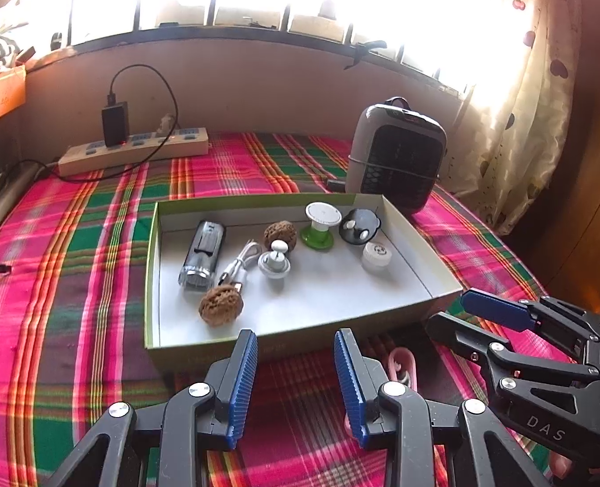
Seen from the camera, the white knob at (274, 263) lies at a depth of 209 mm.
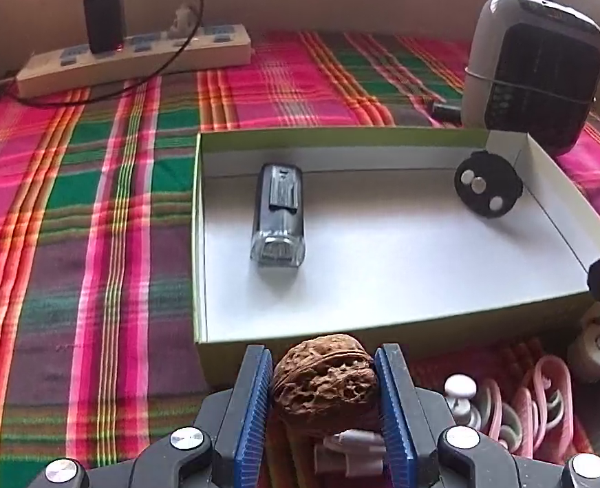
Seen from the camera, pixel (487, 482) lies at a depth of 60 mm.
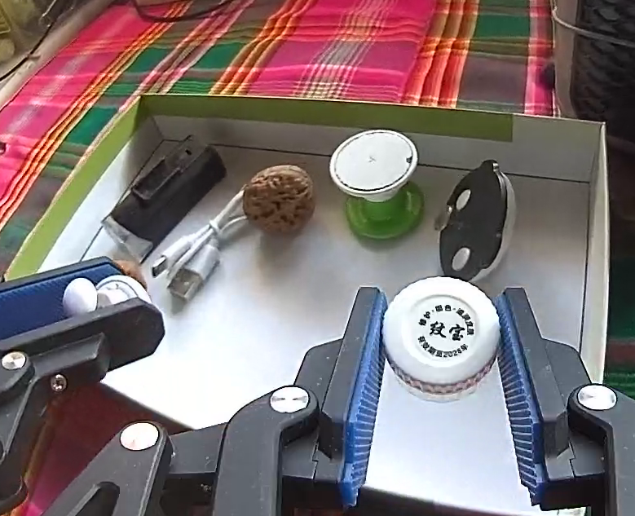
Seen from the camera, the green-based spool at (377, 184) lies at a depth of 180 mm.
